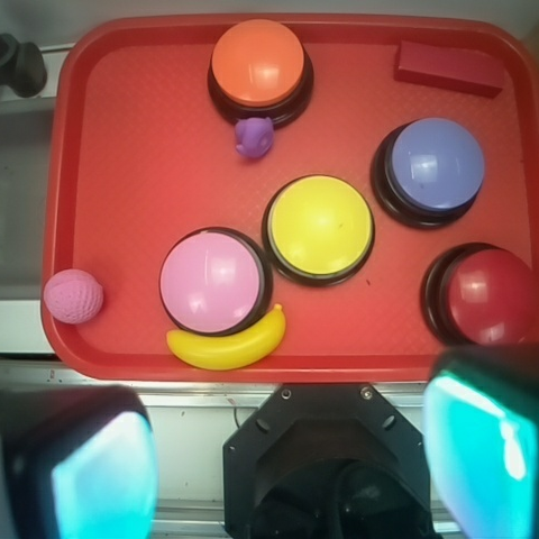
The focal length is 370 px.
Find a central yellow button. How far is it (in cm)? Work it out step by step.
Location: (320, 228)
Endpoints: (318, 175), (318, 285)
Apparent size = 285 - 175 = 110 px
Physical size ≈ 7.8 cm
Distance = focal length · physical size / apparent size = 370 · 7.8 / 110 = 26.2 cm
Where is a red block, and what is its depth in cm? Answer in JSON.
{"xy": [448, 67], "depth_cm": 29.7}
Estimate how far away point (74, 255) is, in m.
0.284
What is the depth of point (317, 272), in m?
0.258
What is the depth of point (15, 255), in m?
0.287
